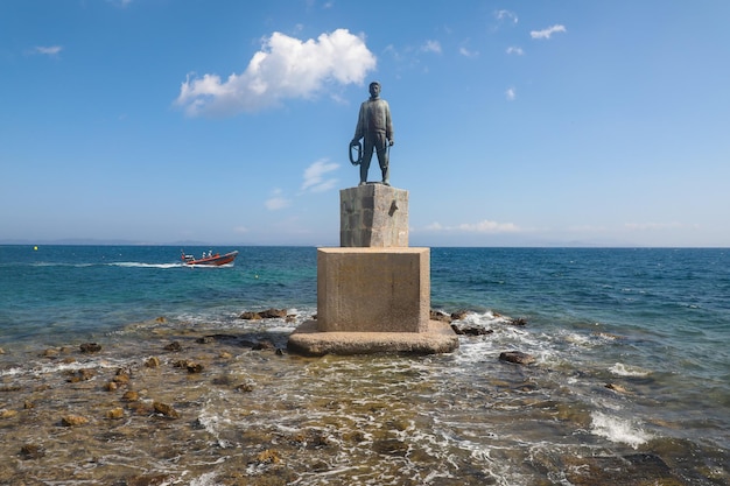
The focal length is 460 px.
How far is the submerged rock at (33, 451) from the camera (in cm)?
456.6
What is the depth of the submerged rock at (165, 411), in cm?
558.0
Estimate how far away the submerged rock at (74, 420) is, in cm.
531.6
